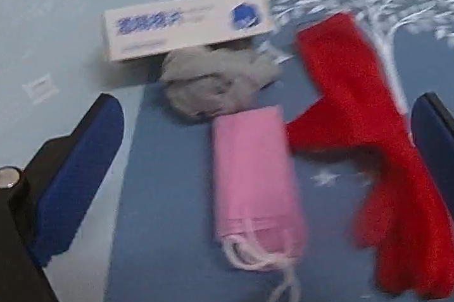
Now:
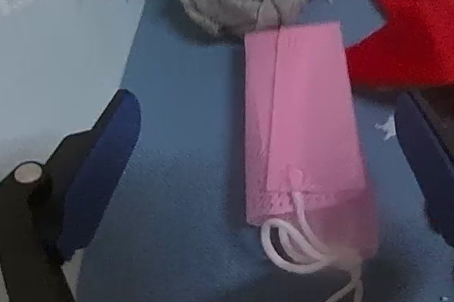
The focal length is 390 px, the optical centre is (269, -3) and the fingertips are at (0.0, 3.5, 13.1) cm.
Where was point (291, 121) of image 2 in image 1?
[243, 175]
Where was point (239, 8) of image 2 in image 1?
[208, 100]
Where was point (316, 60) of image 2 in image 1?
[263, 133]
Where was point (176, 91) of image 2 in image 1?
[168, 158]
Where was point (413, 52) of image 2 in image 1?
[338, 122]
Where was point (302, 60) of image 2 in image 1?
[253, 133]
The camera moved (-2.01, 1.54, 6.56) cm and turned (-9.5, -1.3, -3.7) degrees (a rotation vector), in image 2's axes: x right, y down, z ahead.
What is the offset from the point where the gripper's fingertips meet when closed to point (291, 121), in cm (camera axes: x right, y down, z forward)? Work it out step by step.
Same point in image 1: (243, 175)
Lens distortion: too large to triangulate
Depth by eye ≈ 12.0 cm
Right of the camera = (x - centre x) * depth / focal length = (291 - 269) * 12.0 / 390 = 0.7 cm
Down from the camera = (y - centre y) * depth / focal length = (121 - (-3)) * 12.0 / 390 = 3.8 cm
From the fingertips = (right, down, depth) - fingertips = (0.7, 3.8, 12.0) - (0.0, 3.5, 13.1) = (0.7, 0.3, -1.1) cm
Between the fingers? yes
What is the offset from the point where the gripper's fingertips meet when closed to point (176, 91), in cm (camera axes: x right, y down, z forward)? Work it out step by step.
Same point in image 1: (168, 158)
Lens distortion: too large to triangulate
Depth by eye ≈ 14.9 cm
Right of the camera ≈ -3.7 cm
Down from the camera ≈ 3.7 cm
From the fingertips = (right, down, depth) - fingertips = (-3.7, 3.7, 14.9) - (0.0, 3.5, 13.1) = (-3.7, 0.2, 1.8) cm
Between the fingers? no
